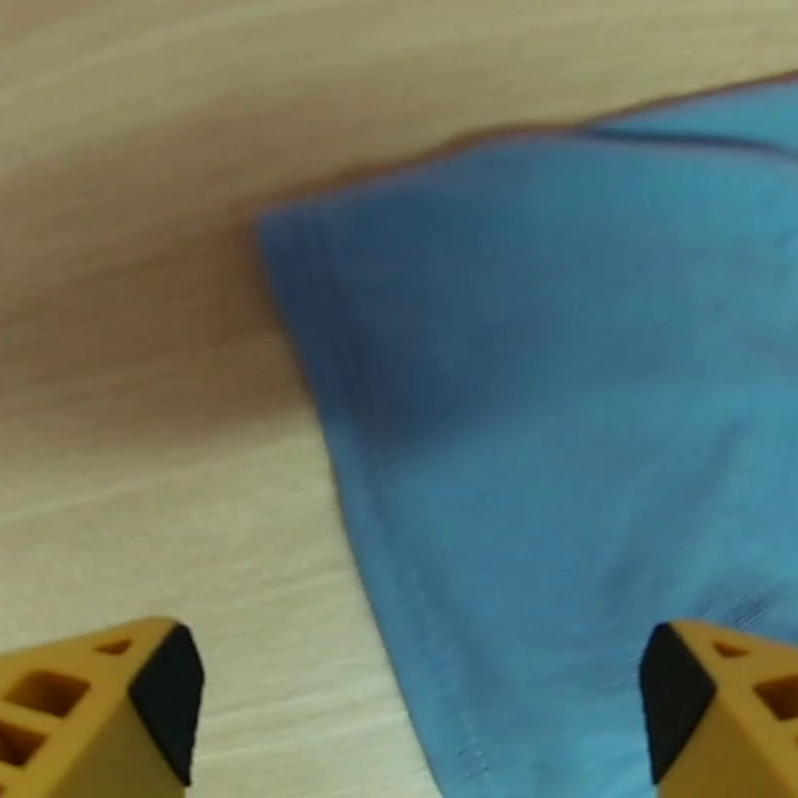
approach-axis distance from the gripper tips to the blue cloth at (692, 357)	10.5 centimeters
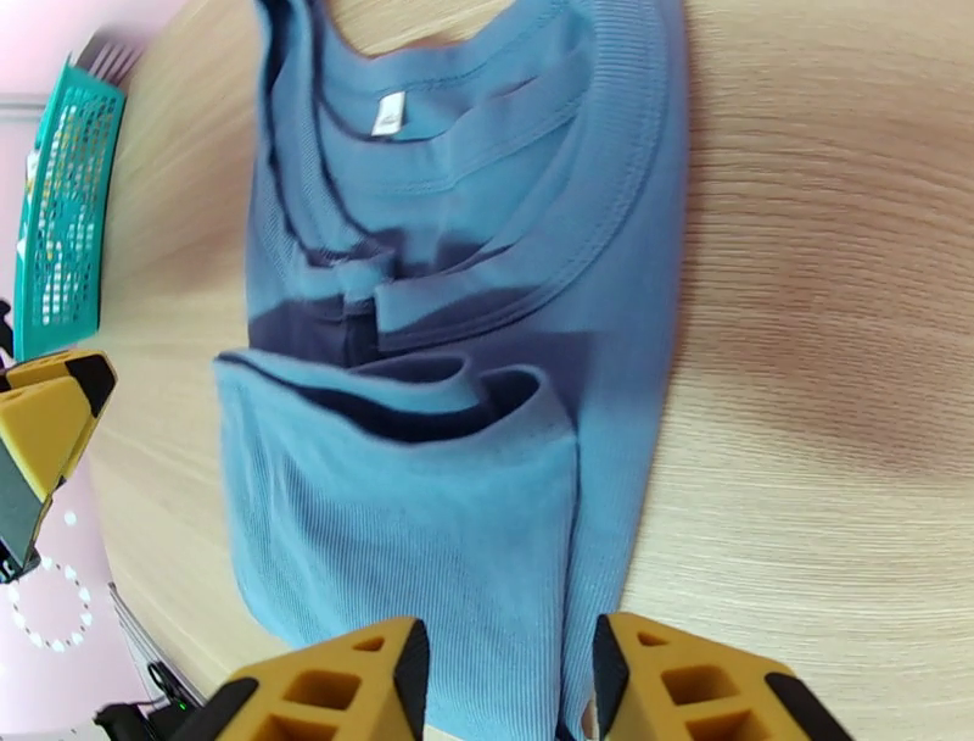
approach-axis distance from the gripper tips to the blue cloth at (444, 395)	7.2 centimeters
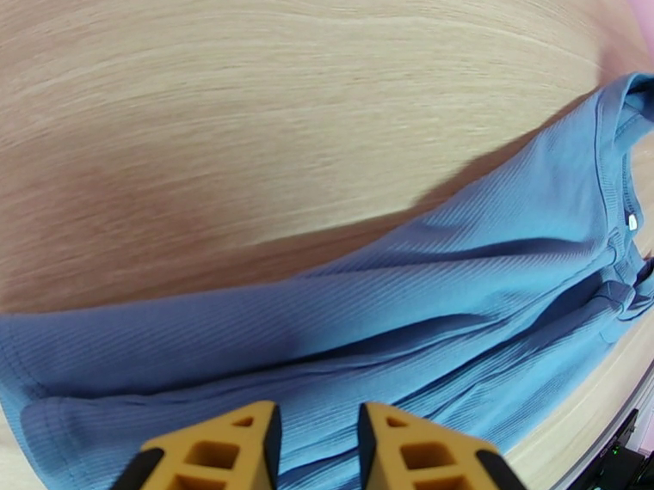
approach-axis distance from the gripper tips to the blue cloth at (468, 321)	4.5 centimeters
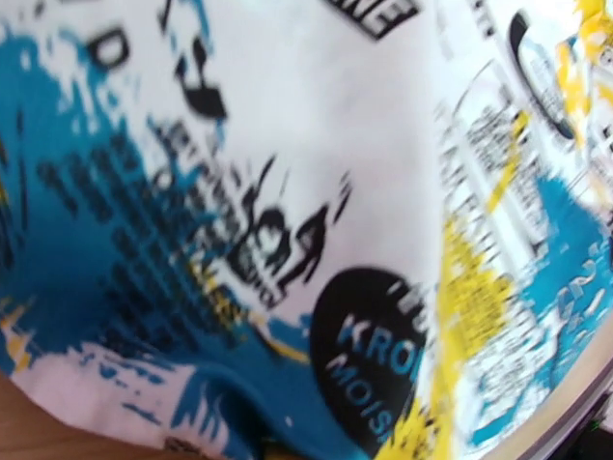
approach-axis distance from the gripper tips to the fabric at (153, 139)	2.5 centimeters
